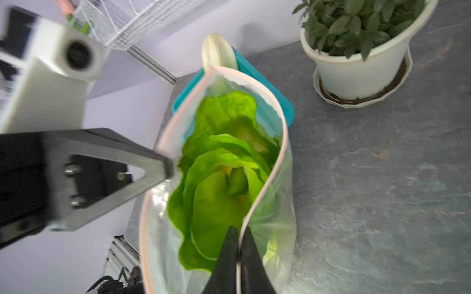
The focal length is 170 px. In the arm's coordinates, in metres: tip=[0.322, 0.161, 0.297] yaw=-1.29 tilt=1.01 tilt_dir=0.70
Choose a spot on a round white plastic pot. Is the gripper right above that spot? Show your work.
Round white plastic pot: at (354, 79)
Where the gripper would land: (319, 227)
Error right in the picture: about 0.107 m
Error up in the picture: about 0.215 m
Picture right, in the arm's axes = (cos(yaw), sin(yaw)) = (cos(-1.29), sin(-1.29)) = (0.277, -0.961)
Picture up, in the arm's axes = (-sin(yaw), cos(yaw)) = (0.961, 0.277)
Move = error right * picture right + error up * picture up = 0.107 * (0.277, -0.961) + 0.215 * (0.961, 0.277) = (0.236, -0.043) m
New position = tip + move = (0.322, 0.161) + (0.236, -0.043) = (0.558, 0.118) m
Length of the move = sqrt(0.236^2 + (-0.043)^2) = 0.240 m
Lined up (within 0.02 m)? 0.240 >= 0.02, so no
